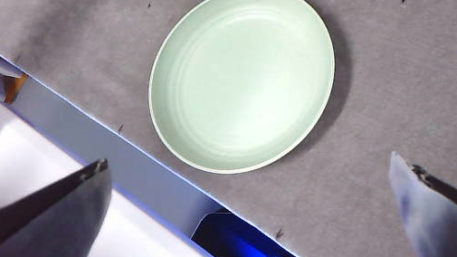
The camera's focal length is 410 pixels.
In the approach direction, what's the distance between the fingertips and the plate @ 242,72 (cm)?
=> About 28.9 cm.
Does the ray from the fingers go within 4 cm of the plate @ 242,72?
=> Nope.
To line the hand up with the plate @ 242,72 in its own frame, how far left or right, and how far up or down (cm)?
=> Left 1.2 cm, down 6.3 cm.
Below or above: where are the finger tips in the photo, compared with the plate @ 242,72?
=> Below.
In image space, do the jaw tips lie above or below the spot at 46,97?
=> Below.
